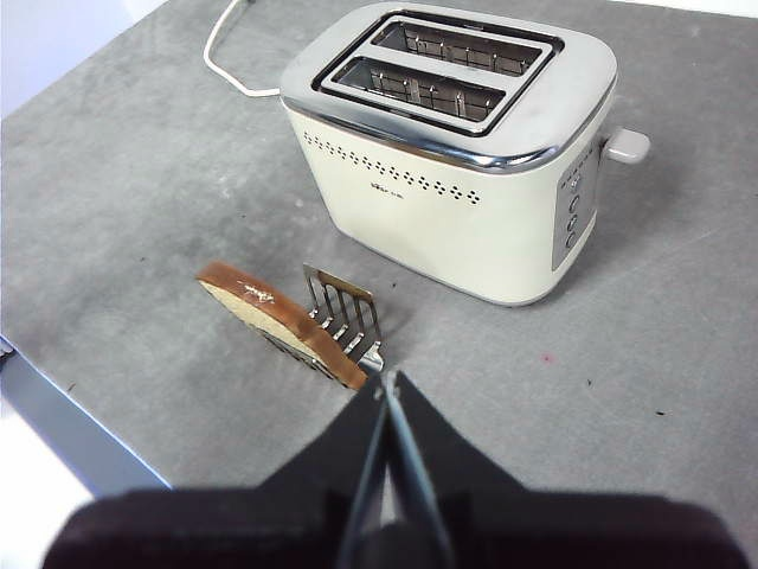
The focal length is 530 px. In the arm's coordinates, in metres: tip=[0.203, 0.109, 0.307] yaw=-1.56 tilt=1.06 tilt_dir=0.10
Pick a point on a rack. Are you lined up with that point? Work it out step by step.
Rack: at (342, 315)
Where the gripper would land if lowered straight down: below the image
Error right in the image ≈ -0.086 m
Error up in the image ≈ 0.243 m
Image right, in the arm's axes = (cos(yaw), sin(yaw)) = (cos(-1.56), sin(-1.56)) = (0.011, -1.000)
Image up, in the arm's axes = (-sin(yaw), cos(yaw)) = (1.000, 0.011)
Move = error right × image right + error up × image up = -0.086 × (0.011, -1.000) + 0.243 × (1.000, 0.011) = (0.242, 0.089) m
Target = tip + move = (0.203, 0.109) + (0.242, 0.089) = (0.445, 0.198) m
Distance to move = √(0.242² + 0.089²) = 0.258 m
Lined up (within 0.02 m)? 0.258 ≥ 0.02, so no
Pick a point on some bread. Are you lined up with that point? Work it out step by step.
Bread: at (283, 320)
Where the gripper would land if lowered straight down: below the image
Error right in the image ≈ -0.093 m
Error up in the image ≈ 0.148 m
Image right, in the arm's axes = (cos(yaw), sin(yaw)) = (cos(-1.56), sin(-1.56)) = (0.011, -1.000)
Image up, in the arm's axes = (-sin(yaw), cos(yaw)) = (1.000, 0.011)
Move = error right × image right + error up × image up = -0.093 × (0.011, -1.000) + 0.148 × (1.000, 0.011) = (0.147, 0.095) m
Target = tip + move = (0.203, 0.109) + (0.147, 0.095) = (0.350, 0.204) m
Distance to move = √(0.147² + 0.095²) = 0.175 m
Lined up (within 0.02 m)? 0.175 ≥ 0.02, so no
